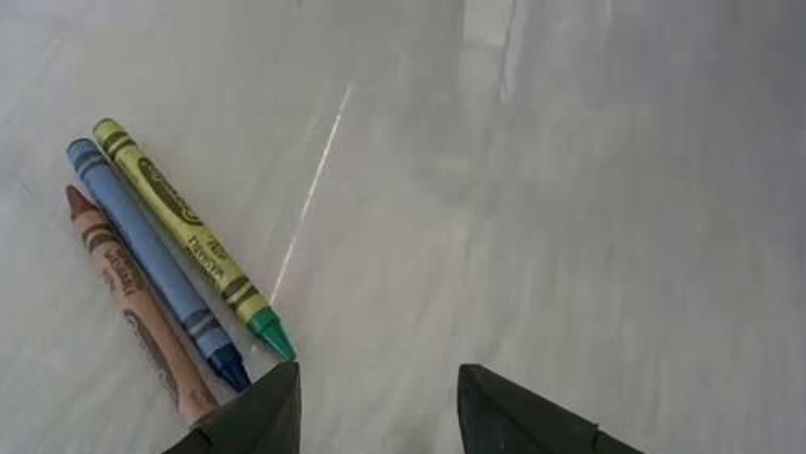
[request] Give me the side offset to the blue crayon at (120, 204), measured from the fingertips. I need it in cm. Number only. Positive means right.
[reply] -6.9
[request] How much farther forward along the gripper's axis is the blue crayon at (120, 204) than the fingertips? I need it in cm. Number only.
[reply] 4.6
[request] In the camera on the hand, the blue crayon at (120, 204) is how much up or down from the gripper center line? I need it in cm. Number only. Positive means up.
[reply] 3.0
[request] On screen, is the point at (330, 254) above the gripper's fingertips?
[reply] yes
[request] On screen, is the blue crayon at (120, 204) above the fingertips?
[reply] yes
